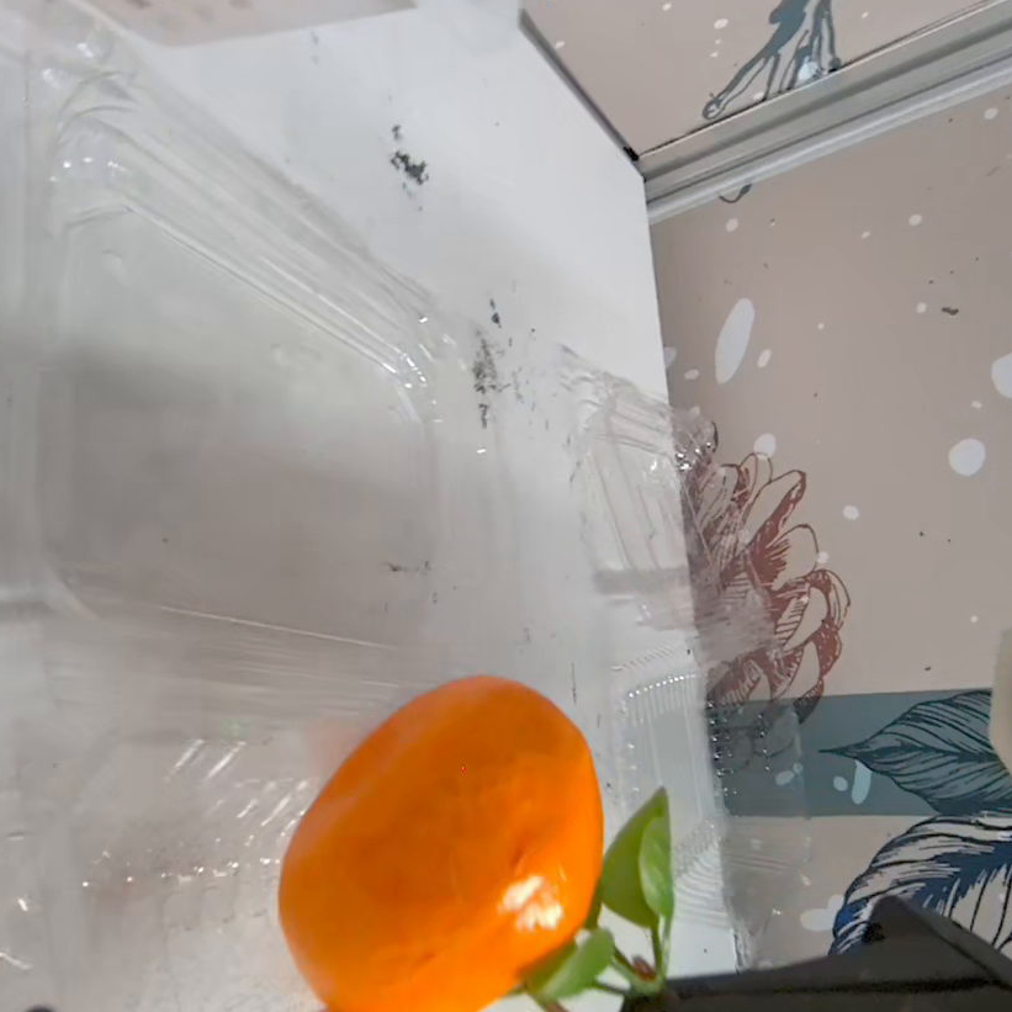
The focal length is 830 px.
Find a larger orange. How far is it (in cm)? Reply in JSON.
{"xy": [440, 875], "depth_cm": 13.6}
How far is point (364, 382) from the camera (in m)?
0.323
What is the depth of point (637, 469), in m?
0.566
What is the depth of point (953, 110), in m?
0.613
